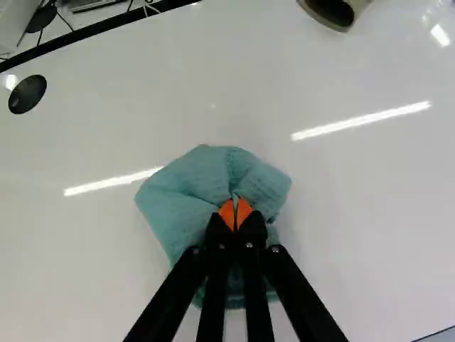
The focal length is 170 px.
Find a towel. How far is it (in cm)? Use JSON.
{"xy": [180, 204], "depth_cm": 17.3}
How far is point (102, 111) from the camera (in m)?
0.270
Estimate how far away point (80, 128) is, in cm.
26.6
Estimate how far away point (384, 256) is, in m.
0.181
